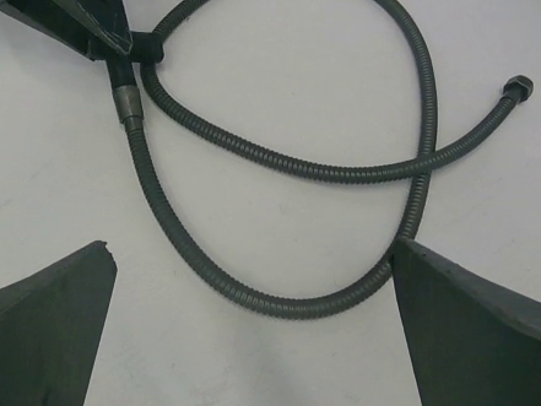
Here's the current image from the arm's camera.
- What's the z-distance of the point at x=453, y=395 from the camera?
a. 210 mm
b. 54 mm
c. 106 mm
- c. 106 mm
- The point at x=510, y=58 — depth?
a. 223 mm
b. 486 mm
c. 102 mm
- b. 486 mm
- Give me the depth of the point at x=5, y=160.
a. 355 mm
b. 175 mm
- a. 355 mm
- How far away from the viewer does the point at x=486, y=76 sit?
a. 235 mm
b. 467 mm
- b. 467 mm
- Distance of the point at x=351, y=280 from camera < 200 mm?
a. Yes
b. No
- b. No
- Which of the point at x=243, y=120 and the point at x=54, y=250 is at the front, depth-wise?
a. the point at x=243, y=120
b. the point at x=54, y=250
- b. the point at x=54, y=250
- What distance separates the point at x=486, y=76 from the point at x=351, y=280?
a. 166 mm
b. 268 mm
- b. 268 mm
